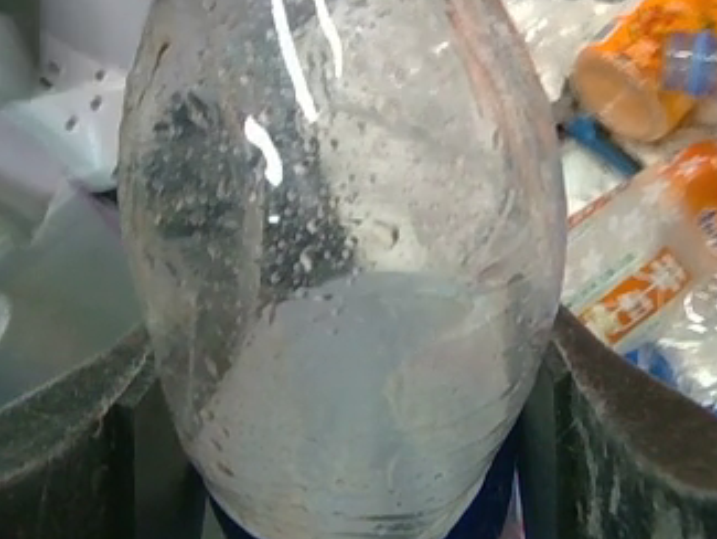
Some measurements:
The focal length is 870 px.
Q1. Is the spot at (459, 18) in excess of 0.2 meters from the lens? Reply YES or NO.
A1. NO

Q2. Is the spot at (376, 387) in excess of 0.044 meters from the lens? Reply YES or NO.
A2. YES

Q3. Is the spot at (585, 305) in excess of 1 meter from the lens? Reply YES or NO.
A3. NO

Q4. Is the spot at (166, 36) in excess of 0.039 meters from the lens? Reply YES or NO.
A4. YES

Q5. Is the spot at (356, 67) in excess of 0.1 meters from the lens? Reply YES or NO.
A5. NO

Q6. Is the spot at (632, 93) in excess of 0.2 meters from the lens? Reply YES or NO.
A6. YES

